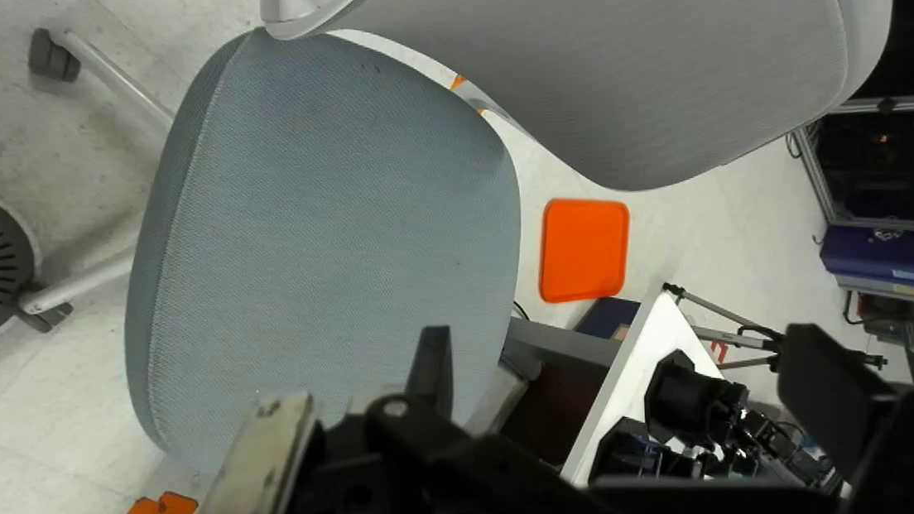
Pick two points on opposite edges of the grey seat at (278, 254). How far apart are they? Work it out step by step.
True span ≈ 43.4 cm
Opposite edges: (143, 227), (509, 302)
Apparent span = sqrt((509 - 143)^2 + (302 - 227)^2) = 374 px
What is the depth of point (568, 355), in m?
1.298
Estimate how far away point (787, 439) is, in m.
0.897
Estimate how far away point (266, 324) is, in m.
0.601
